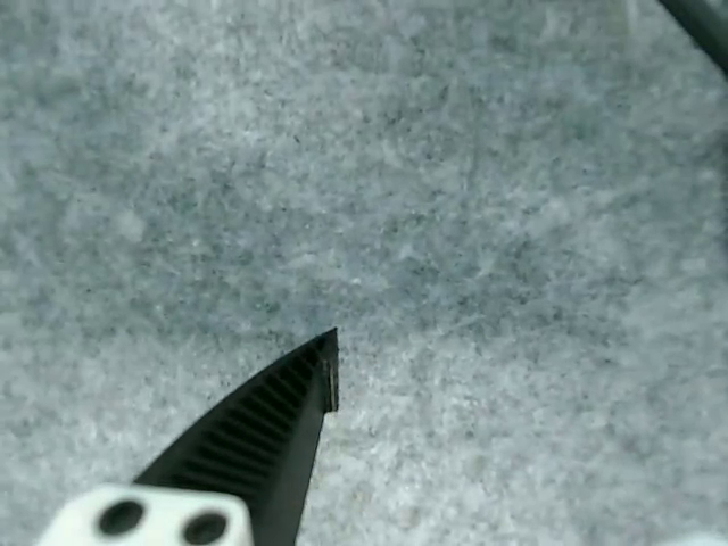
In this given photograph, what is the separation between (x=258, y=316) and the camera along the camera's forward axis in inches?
4.84

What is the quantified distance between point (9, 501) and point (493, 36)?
0.170m

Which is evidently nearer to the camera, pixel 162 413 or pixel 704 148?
pixel 704 148

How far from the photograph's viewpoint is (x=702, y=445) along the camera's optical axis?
0.124 metres

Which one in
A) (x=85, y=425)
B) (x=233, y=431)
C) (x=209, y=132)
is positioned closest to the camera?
(x=233, y=431)

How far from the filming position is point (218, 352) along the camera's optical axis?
12.5 cm

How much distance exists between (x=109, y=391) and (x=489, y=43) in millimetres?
121

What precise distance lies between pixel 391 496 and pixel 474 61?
106 mm

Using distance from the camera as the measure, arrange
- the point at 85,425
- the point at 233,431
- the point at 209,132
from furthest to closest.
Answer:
1. the point at 85,425
2. the point at 209,132
3. the point at 233,431

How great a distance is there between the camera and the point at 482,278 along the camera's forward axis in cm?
11.7

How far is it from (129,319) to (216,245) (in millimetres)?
29

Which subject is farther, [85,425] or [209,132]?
[85,425]

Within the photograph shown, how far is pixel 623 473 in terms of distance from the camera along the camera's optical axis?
0.419 ft

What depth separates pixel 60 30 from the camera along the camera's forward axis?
0.110 meters

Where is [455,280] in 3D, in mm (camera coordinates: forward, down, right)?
(118, 2, 21)

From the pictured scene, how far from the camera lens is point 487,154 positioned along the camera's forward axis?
111mm

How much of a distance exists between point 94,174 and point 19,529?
4.08 inches

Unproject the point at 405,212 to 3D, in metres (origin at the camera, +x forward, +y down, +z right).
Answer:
(0.115, -0.014, 0.010)

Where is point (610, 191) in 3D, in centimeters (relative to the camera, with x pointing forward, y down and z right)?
(11.1, -1.8, 5.3)

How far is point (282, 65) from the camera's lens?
0.109m

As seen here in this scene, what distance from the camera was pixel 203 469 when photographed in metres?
0.084

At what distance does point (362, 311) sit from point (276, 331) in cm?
2.1

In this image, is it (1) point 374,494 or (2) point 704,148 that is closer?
(2) point 704,148
